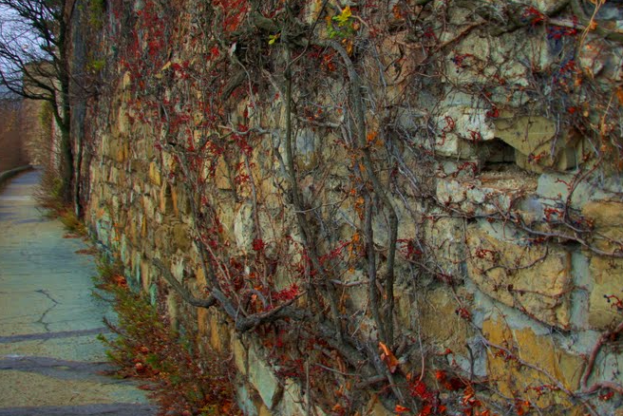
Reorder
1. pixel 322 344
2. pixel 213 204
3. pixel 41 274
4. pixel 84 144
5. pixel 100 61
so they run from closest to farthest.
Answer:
pixel 322 344, pixel 213 204, pixel 41 274, pixel 100 61, pixel 84 144

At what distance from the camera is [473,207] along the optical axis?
5.95 ft

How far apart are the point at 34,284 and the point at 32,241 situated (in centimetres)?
254

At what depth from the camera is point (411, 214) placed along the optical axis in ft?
6.78

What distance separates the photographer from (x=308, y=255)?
2.67m

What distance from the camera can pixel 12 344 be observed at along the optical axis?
184 inches

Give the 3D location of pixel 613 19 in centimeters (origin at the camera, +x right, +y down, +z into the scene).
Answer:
(65, -41, 140)

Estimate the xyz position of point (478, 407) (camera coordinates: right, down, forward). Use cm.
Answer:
(45, 53, 181)

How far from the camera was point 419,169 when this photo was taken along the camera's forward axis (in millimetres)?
2023

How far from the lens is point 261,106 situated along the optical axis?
3.17 meters

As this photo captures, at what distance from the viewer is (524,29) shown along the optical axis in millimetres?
1606

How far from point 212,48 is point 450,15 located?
2177mm

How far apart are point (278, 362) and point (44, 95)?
38.7 feet

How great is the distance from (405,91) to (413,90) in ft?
0.12

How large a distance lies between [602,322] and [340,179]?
120 cm

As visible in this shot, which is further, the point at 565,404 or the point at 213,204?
the point at 213,204

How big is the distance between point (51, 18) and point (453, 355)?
44.0ft

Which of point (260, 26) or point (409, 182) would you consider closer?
point (409, 182)

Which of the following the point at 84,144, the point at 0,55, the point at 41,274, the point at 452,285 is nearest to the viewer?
the point at 452,285

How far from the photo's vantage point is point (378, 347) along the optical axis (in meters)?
2.22

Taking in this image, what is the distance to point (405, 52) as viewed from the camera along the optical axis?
80.4 inches

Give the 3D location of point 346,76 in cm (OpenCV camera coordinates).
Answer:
(12, -47, 237)

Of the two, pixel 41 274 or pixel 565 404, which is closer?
pixel 565 404
